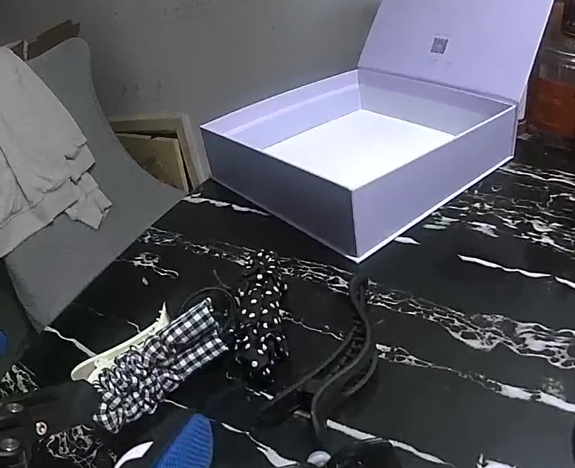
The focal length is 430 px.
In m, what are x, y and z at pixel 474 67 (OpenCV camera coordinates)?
(0.185, -0.180, 0.400)

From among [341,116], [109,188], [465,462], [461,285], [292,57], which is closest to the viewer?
[465,462]

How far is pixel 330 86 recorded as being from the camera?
1.671ft

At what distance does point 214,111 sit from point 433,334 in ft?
2.696

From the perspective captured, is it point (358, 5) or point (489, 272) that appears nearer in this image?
point (489, 272)

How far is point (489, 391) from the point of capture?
19.9 cm

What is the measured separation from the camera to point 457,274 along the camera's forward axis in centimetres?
27.6

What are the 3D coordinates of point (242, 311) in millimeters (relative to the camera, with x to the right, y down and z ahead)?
(-28, 45, 253)

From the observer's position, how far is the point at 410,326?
249 mm

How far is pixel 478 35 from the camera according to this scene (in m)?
0.395

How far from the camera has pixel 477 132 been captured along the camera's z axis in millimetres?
336

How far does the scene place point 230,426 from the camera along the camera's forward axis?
0.218m

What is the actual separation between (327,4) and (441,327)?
617mm

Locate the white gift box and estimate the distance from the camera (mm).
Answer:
[367,156], 434 mm

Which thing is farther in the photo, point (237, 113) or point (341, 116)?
point (341, 116)

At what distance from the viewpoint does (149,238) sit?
392mm

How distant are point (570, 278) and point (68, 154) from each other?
979 mm

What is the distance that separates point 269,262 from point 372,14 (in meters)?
0.527
